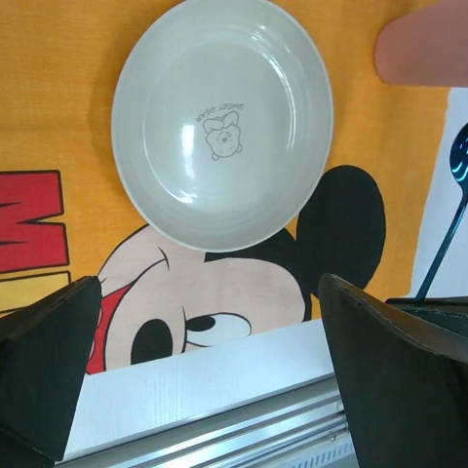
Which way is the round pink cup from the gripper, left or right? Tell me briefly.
Right!
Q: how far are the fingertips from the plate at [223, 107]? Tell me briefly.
Estimated at 208 mm.
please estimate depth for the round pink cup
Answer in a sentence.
The round pink cup sits about 297 mm away.
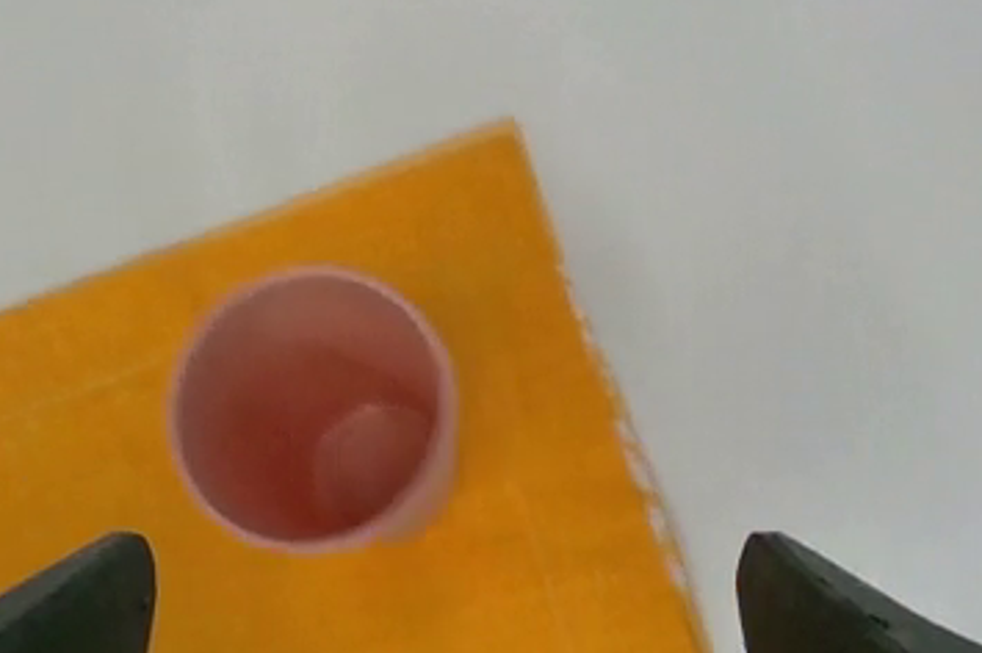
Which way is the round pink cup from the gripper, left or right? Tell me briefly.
Left!
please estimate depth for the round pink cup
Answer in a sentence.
The round pink cup sits about 423 mm away.
